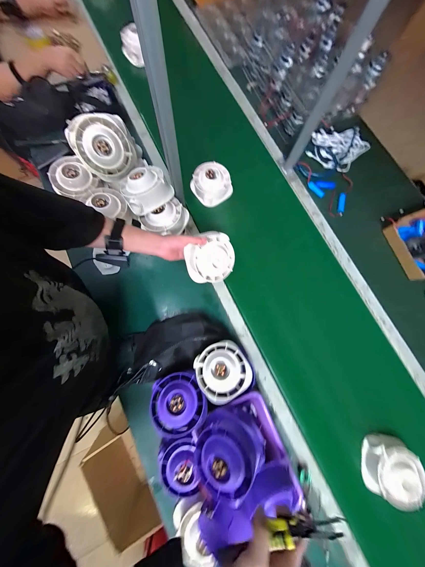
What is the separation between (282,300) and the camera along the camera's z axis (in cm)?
82.0

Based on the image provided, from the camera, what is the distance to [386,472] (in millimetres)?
473

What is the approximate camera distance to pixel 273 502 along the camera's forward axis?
0.38 meters

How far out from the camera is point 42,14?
0.73m

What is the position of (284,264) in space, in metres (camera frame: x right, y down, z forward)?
(0.326, -0.087, 0.822)

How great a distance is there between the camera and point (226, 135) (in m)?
0.79

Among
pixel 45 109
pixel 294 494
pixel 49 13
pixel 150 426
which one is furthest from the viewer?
pixel 49 13

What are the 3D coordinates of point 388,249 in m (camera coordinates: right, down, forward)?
(0.627, -0.122, 0.645)

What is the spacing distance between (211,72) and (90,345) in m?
1.17

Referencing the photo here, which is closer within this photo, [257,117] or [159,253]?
[159,253]

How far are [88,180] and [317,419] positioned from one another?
103.2 centimetres

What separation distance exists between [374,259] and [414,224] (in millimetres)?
157

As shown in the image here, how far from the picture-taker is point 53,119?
0.66 m

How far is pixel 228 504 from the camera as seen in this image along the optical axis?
1.172ft

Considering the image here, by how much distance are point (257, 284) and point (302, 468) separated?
0.62 m

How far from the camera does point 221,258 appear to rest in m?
0.51

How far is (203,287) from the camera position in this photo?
0.61 meters

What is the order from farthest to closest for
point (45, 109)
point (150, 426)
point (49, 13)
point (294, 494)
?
point (49, 13), point (45, 109), point (150, 426), point (294, 494)

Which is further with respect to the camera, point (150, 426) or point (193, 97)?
point (193, 97)

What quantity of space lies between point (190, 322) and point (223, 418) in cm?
24.3

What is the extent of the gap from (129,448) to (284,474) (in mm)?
1057

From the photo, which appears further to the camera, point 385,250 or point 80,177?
point 385,250

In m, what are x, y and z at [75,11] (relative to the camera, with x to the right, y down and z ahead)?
(-0.563, -1.116, 0.741)
